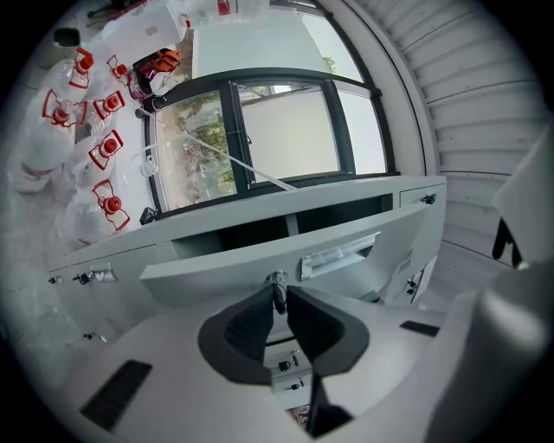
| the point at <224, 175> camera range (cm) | 96.4 |
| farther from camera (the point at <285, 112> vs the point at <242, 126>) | point at <285, 112> |
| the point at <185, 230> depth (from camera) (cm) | 15.7 |
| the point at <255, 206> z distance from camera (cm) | 17.0 |
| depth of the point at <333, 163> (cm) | 99.2 |
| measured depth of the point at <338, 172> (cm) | 96.0 |
